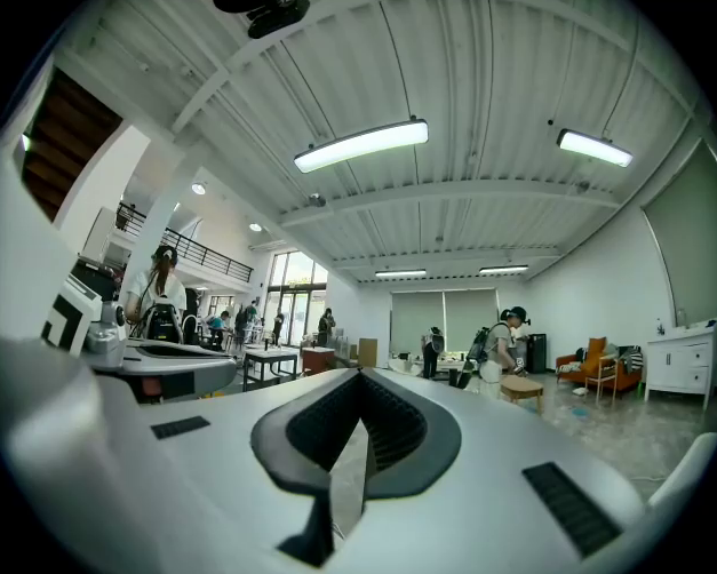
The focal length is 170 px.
**Question:** What's the depth of the spot at (459, 144) in this frame?
**Answer:** 4 ft

**Question:** Depth of the spot at (371, 258) from the viewer?
**Answer:** 13 ft

**Question:** Has the spot at (492, 242) got more than 15 ft of space between it and the camera? (Y/N)
**Answer:** N

**Question:** Depth estimate for the spot at (252, 213), please.
**Answer:** 7 ft

